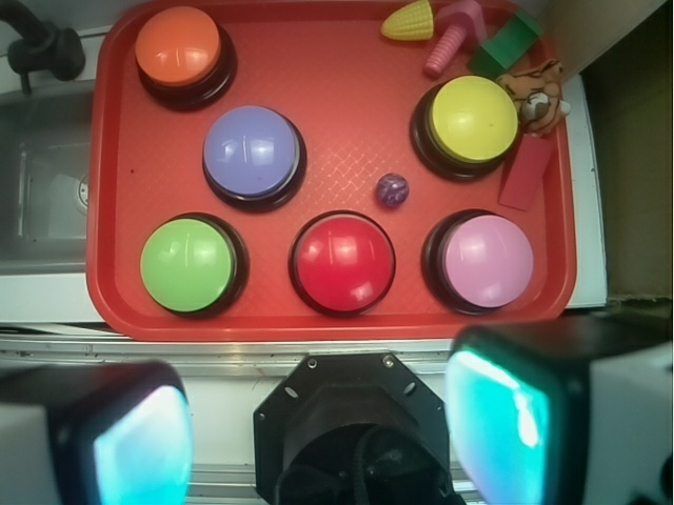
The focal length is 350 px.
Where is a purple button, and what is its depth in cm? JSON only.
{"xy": [253, 153], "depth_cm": 26.1}
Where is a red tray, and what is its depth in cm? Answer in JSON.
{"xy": [348, 74], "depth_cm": 30.1}
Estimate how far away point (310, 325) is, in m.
0.287
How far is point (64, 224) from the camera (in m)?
0.296
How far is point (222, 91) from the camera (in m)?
0.295
